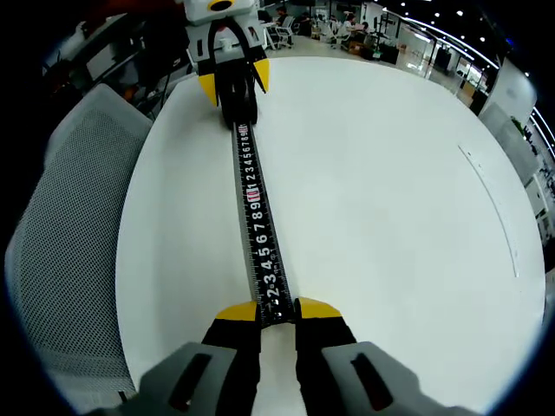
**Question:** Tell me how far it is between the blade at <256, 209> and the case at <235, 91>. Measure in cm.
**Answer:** 15 cm.

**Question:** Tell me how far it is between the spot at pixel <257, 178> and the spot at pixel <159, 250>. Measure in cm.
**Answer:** 12 cm.

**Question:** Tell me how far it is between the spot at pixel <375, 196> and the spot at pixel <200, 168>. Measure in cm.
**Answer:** 19 cm.

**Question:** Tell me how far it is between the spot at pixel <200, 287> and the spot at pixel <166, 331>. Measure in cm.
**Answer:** 6 cm.

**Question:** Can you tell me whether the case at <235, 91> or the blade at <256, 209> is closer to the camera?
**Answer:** The blade.

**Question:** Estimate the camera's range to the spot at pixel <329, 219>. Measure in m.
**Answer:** 0.16 m.

